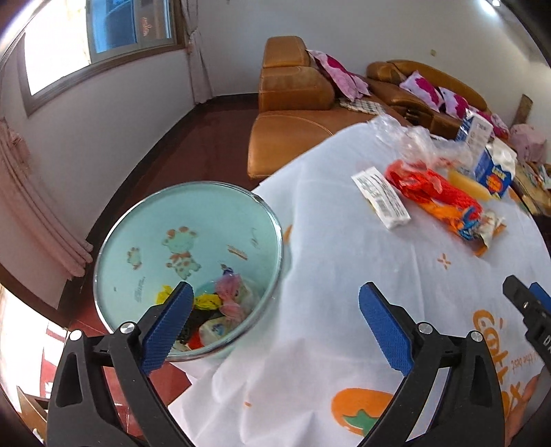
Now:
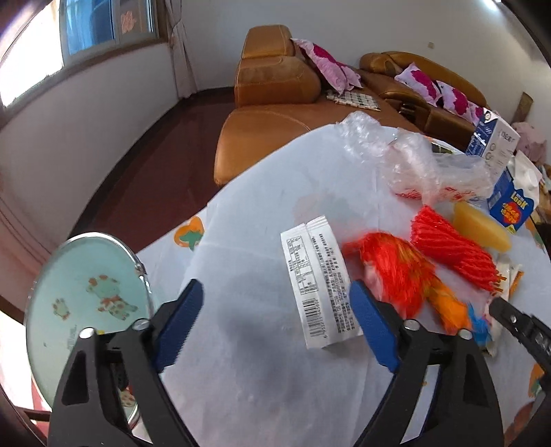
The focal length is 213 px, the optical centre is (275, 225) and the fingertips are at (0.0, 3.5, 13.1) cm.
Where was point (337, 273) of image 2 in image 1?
[388, 190]
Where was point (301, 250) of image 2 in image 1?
[367, 181]
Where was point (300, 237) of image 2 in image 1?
[364, 176]
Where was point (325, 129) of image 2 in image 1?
[360, 125]
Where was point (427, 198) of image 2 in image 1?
[429, 164]
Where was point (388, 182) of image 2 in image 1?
[404, 155]
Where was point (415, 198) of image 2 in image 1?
[421, 167]
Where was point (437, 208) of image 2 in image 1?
[436, 170]
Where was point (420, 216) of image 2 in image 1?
[425, 173]
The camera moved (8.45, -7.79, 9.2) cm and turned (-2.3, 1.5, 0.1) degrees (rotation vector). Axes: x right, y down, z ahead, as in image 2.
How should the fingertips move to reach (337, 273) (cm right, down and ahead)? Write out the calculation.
Match in image 1: (388, 190)
Lens distortion: too large to triangulate
Estimated depth ≈ 12.1 cm
Right of the camera ≈ 3.7 cm
Down from the camera ≈ 2.9 cm
Offset = (right, down, depth) - fingertips = (3.7, 2.9, 12.1) - (0.0, 3.5, 13.1) = (3.7, -0.6, -1.0) cm
Between the fingers? maybe
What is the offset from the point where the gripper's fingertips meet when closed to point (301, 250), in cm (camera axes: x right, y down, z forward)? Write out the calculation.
Match in image 1: (367, 181)
Lens distortion: too large to triangulate
Estimated depth ≈ 13.8 cm
Right of the camera = (x - centre x) · depth / focal length = (301 - 275) · 13.8 / 213 = 1.7 cm
Down from the camera = (y - centre y) · depth / focal length = (250 - 225) · 13.8 / 213 = 1.6 cm
Offset = (right, down, depth) - fingertips = (1.7, 1.6, 13.8) - (0.0, 3.5, 13.1) = (1.7, -1.9, 0.7) cm
Between the fingers? maybe
